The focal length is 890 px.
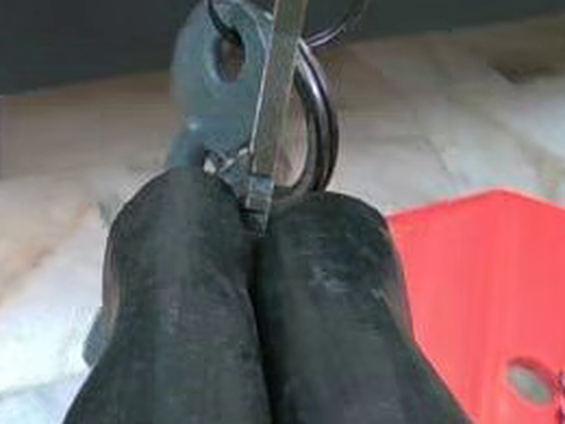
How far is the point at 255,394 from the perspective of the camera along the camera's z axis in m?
0.07

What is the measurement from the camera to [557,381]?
0.47 meters

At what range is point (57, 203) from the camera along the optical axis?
1072 millimetres

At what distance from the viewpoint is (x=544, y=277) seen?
0.53 m

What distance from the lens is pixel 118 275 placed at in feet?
0.27

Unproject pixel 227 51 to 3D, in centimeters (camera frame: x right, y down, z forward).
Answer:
(-0.7, -1.9, 10.6)

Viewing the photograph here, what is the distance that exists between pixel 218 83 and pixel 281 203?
0.02m

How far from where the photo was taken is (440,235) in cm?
53.6

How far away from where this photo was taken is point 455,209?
1.837ft

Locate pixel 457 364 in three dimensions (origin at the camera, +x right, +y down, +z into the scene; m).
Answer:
(0.088, 0.078, 0.463)

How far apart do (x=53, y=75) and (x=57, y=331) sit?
27.6 centimetres

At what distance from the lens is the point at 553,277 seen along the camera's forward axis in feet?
1.75

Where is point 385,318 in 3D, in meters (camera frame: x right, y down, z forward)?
(0.008, 0.009, 0.073)

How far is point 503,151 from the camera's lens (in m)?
1.38
